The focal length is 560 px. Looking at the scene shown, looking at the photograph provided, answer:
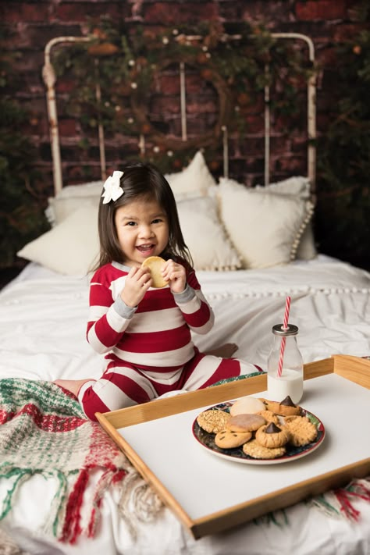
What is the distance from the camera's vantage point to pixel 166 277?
138 cm

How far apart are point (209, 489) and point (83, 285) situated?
1.63m

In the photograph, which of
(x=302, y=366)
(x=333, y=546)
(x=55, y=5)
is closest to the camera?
(x=333, y=546)

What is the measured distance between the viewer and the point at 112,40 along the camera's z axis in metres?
3.13

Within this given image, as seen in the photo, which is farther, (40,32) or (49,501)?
(40,32)

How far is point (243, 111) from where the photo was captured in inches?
130

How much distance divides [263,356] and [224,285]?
1.92 ft

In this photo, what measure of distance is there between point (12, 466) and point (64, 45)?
8.76ft

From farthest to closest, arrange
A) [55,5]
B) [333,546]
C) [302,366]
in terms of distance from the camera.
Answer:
[55,5] → [302,366] → [333,546]

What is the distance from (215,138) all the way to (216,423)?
8.19ft

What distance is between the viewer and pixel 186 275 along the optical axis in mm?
1585

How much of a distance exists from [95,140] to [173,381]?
209 cm

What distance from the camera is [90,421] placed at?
1328 mm

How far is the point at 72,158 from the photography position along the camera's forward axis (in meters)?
3.27

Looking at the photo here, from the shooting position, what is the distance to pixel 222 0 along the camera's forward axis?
10.5 feet

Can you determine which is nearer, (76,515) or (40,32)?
(76,515)

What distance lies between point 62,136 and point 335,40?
5.55ft

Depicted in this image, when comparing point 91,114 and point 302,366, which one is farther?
point 91,114

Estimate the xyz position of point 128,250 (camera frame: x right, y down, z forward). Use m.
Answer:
(-0.15, -0.07, 1.48)

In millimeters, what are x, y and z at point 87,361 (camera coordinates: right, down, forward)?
(-292, 253, 1698)

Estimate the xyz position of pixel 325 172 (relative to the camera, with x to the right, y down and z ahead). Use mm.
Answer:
(858, -646, 3461)

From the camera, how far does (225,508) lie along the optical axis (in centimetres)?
85

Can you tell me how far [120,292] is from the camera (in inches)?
56.0
